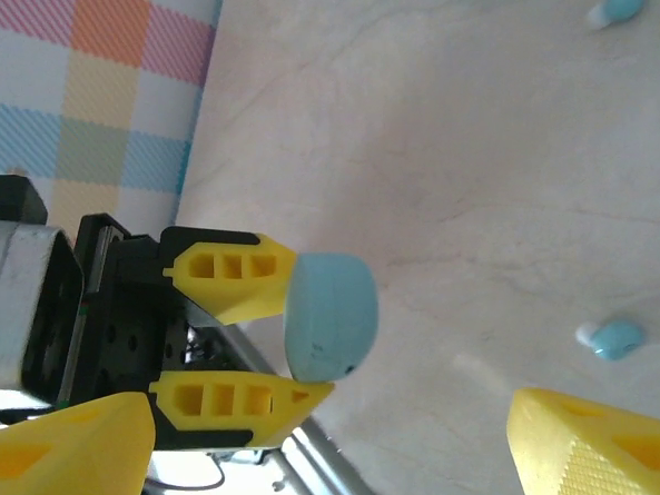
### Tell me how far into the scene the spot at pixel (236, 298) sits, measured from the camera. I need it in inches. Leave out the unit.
7.0

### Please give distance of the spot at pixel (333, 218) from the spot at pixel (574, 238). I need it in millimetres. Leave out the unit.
202

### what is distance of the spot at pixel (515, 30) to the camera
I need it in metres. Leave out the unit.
0.270

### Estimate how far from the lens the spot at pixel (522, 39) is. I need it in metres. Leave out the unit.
0.266

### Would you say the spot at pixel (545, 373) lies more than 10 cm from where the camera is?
Yes.

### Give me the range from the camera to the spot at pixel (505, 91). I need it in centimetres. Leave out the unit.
27.3

